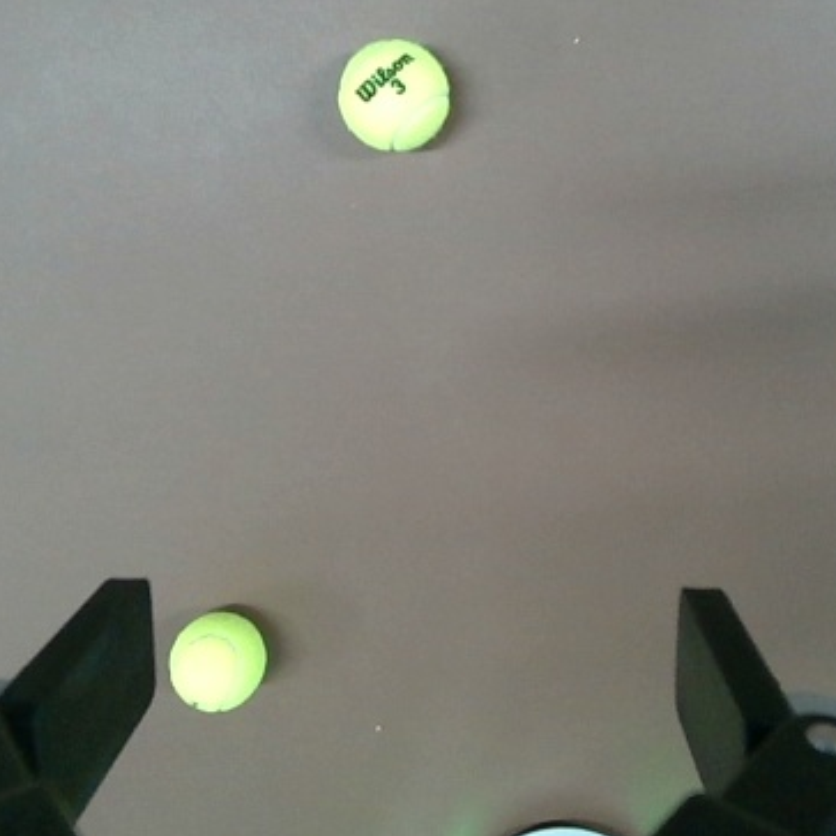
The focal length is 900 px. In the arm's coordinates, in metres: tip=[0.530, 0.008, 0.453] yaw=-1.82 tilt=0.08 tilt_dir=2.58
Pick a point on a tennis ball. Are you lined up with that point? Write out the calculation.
Tennis ball: at (397, 84)
Where the gripper would land: (473, 282)
Offset right in the picture ≈ -0.041 m
Offset up in the picture ≈ 0.130 m
Picture right, in the arm's axes = (cos(yaw), sin(yaw)) = (cos(-1.82), sin(-1.82)) = (-0.247, -0.969)
Picture up, in the arm's axes = (-sin(yaw), cos(yaw)) = (0.969, -0.247)
Move = offset right × picture right + offset up × picture up = -0.041 × (-0.247, -0.969) + 0.130 × (0.969, -0.247) = (0.136, 0.008) m
Goal = tip + move = (0.530, 0.008) + (0.136, 0.008) = (0.666, 0.016) m
Distance to move = √(0.136² + 0.008²) = 0.136 m
Lined up (within 0.02 m)? 0.136 ≥ 0.02, so no
